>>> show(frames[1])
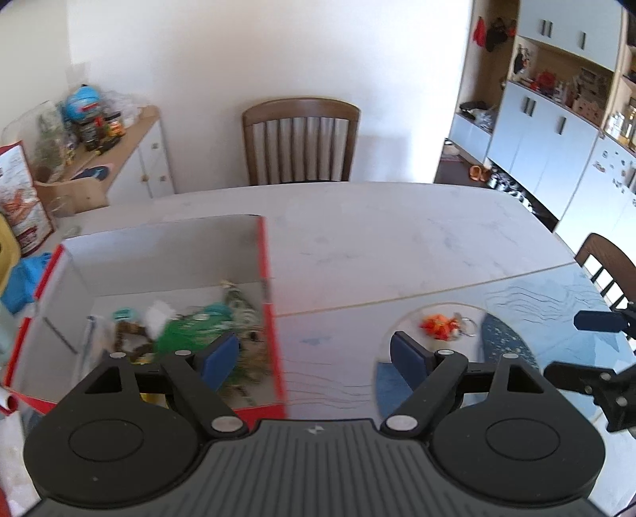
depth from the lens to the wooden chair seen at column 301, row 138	1123 mm
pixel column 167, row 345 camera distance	235 mm
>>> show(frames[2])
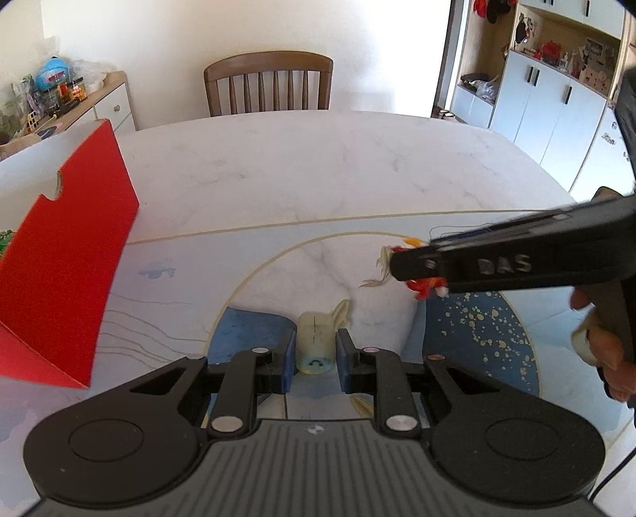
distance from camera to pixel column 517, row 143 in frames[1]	1931 mm
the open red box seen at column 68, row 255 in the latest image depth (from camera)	156 mm
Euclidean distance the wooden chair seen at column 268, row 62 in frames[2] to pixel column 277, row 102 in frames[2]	173 mm
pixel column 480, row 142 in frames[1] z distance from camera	2375 mm
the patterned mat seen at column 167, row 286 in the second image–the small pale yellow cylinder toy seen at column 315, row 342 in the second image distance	143 mm
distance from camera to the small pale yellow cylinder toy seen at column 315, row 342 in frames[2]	145 mm
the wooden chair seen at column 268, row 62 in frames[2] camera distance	861 mm
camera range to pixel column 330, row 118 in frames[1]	1075 mm
